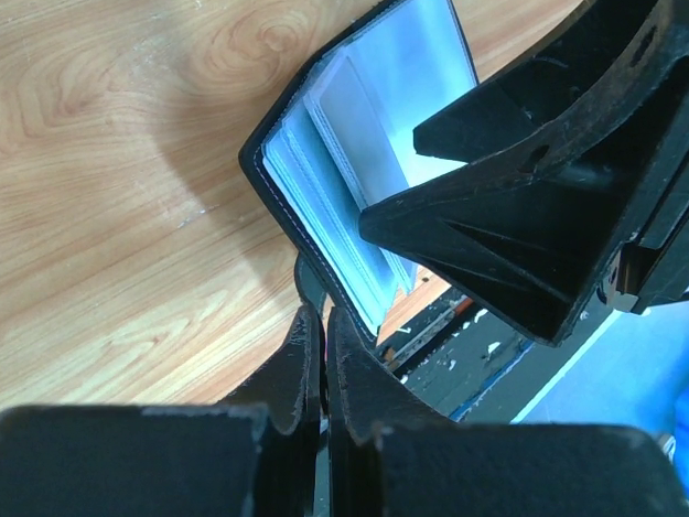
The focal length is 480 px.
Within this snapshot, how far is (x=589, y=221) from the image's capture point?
127 mm

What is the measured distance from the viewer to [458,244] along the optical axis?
0.516 ft

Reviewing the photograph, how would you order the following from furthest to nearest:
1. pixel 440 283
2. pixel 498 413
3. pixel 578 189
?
1. pixel 498 413
2. pixel 440 283
3. pixel 578 189

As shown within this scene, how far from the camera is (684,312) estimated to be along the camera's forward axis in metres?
0.56

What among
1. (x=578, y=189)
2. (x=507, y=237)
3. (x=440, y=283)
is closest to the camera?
(x=578, y=189)

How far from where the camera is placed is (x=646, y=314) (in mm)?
494

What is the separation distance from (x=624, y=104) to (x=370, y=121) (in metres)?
0.12

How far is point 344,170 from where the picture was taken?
18.8 centimetres

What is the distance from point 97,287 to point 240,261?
5.8 centimetres

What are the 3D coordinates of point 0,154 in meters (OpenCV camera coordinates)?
(-0.109, -0.033, 0.146)

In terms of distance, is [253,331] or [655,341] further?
[655,341]

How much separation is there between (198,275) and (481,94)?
0.13m

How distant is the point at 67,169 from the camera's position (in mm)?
158

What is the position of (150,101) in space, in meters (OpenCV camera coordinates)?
(-0.070, -0.056, 0.168)

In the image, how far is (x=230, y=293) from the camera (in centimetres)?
20.6

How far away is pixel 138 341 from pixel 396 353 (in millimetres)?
155

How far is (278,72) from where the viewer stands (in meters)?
0.19

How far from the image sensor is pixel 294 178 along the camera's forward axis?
16.5 cm

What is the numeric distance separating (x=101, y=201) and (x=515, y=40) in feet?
0.78

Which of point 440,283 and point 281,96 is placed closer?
point 281,96

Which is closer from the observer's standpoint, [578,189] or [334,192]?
[578,189]

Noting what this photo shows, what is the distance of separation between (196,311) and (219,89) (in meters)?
0.09

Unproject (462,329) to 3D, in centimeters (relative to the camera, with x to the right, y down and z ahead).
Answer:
(7.7, 4.6, 31.6)
